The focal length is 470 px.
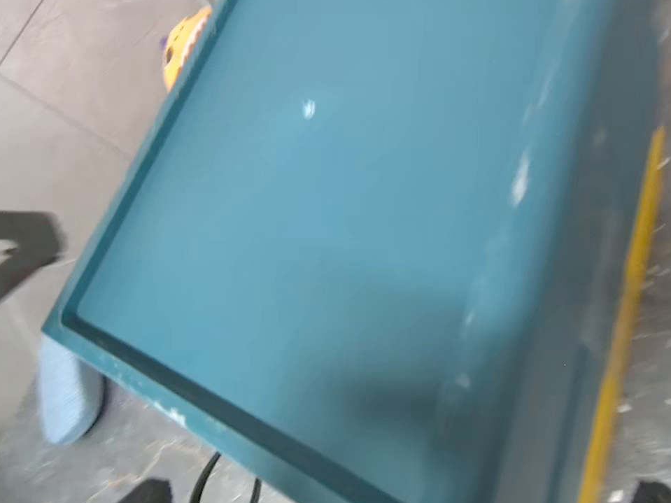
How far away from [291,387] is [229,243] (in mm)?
59

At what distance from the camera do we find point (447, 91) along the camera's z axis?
5.45 inches

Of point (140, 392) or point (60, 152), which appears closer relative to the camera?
point (140, 392)

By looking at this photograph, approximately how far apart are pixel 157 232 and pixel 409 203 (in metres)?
0.112

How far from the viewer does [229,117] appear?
201 mm

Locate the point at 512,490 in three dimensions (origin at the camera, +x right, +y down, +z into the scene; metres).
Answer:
(0.041, 0.051, 0.104)

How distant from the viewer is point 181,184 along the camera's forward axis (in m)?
0.202

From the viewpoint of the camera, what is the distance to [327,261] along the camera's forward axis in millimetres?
142

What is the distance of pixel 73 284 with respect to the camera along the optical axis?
21.4 centimetres

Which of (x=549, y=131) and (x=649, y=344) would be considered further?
(x=649, y=344)

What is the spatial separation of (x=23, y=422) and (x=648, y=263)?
2.204 ft

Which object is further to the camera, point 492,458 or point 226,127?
point 226,127

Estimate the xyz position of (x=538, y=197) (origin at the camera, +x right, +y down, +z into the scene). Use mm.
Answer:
(49, -12, 106)

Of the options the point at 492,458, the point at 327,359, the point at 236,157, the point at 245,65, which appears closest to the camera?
the point at 492,458

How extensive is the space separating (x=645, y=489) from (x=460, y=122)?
9.4 centimetres

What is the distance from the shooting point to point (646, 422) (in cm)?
25.2

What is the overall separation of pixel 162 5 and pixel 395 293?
76.9 cm

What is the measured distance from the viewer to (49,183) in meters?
0.689

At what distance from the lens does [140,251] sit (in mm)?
200

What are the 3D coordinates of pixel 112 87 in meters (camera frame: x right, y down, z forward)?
(-0.309, -0.219, 0.722)

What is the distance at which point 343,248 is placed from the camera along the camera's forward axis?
5.52 inches

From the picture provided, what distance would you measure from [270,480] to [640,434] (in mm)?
240

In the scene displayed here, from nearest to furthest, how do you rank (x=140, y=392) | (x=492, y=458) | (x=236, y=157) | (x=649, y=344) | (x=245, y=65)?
1. (x=492, y=458)
2. (x=140, y=392)
3. (x=236, y=157)
4. (x=245, y=65)
5. (x=649, y=344)
